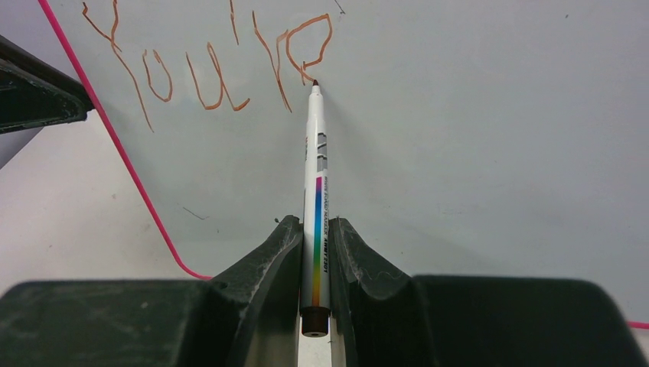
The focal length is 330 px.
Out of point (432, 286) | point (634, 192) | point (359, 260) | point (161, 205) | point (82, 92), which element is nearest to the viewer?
point (432, 286)

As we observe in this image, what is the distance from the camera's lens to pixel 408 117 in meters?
0.187

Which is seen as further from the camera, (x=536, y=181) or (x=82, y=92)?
(x=82, y=92)

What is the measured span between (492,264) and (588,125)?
111mm

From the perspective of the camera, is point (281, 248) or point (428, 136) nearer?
point (281, 248)

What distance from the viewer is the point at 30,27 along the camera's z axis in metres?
0.483

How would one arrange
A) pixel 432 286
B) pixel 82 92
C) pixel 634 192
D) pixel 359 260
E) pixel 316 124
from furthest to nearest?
pixel 82 92 > pixel 634 192 > pixel 316 124 > pixel 359 260 > pixel 432 286

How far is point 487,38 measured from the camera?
0.519 feet

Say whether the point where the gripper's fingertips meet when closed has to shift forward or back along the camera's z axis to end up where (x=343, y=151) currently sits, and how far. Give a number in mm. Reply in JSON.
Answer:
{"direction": "forward", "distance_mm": 56}

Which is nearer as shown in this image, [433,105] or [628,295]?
[433,105]

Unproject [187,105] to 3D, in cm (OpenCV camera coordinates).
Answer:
(-8.7, -4.9, 21.2)

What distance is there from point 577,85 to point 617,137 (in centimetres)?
4.0

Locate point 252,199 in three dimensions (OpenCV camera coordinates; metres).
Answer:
(-0.050, 0.012, 0.239)

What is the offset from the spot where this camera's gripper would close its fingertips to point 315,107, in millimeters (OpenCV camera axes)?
(0, -58, 24)

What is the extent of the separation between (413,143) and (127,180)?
39.5 centimetres

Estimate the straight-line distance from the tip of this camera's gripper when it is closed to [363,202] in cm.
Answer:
8.1

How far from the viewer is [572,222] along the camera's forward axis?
207 millimetres

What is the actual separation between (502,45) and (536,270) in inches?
6.35

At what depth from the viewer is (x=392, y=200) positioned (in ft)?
0.720

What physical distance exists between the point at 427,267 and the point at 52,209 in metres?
0.489

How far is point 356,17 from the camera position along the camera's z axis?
16.3 centimetres

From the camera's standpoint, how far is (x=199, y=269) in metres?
0.291

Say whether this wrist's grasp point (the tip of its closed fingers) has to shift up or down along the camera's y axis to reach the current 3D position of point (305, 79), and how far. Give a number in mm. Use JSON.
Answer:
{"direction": "up", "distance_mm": 76}

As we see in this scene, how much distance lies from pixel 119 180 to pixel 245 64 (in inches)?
13.66

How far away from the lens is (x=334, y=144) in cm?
20.4

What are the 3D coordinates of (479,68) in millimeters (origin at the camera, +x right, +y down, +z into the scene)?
(79, -58, 166)

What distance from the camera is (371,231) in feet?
0.773
